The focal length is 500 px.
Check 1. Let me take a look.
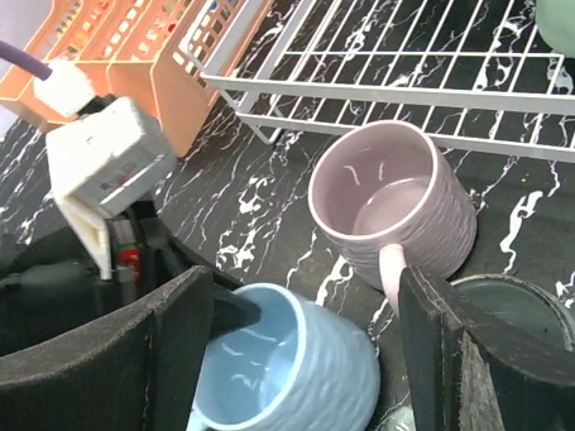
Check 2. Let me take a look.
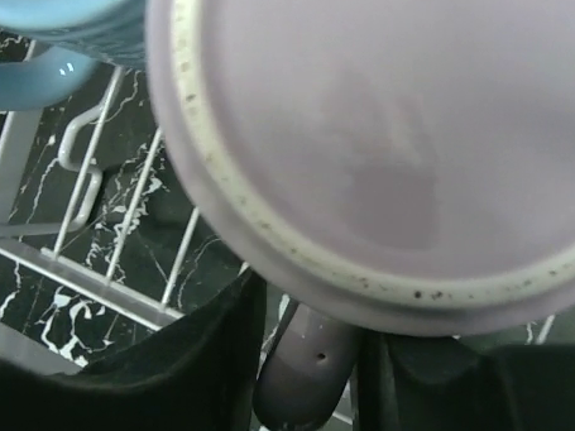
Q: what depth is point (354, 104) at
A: I'd say 3.3 inches.
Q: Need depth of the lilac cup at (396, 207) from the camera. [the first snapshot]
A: 15.4 inches or so.
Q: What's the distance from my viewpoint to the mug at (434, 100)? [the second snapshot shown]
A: The mug at (434, 100) sits about 3.2 inches away.
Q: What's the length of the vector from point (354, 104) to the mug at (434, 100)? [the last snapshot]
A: approx 0.5 inches
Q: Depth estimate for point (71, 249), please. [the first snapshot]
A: The depth is 10.4 inches.
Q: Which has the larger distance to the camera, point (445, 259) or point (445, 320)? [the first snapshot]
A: Point (445, 259), by depth.
